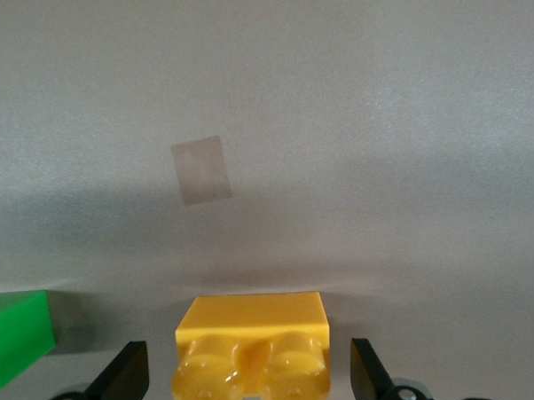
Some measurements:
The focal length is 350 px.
1. Robot, how far up or down in your own frame do you need to shift to line up with the green brick? Round it. Say it as you would aloud.
One centimetre up
2. Sideways adjustment for the green brick? Round it. Say it as you would aloud.
Ten centimetres to the left
3. Does the yellow block lie closer than 6 centimetres to the tips of the claw? (yes/no)
Yes
4. What distance is the green brick from the camera at? Round it. Say it as you would aloud.
Fifteen centimetres
